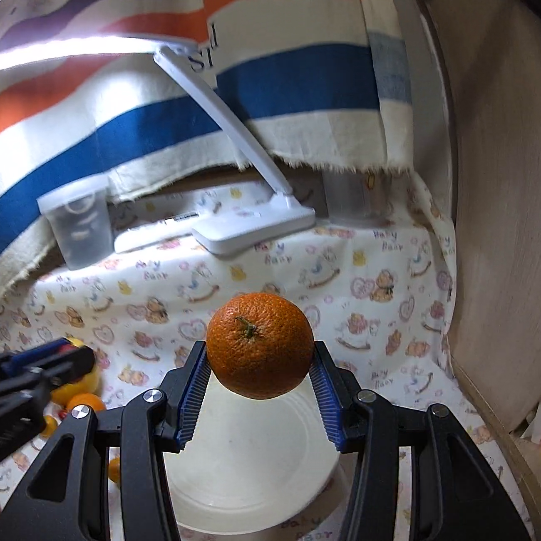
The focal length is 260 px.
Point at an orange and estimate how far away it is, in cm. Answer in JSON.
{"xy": [259, 344], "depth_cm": 9.6}
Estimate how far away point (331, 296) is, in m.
0.280
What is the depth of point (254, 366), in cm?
9.4
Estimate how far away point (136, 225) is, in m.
0.344
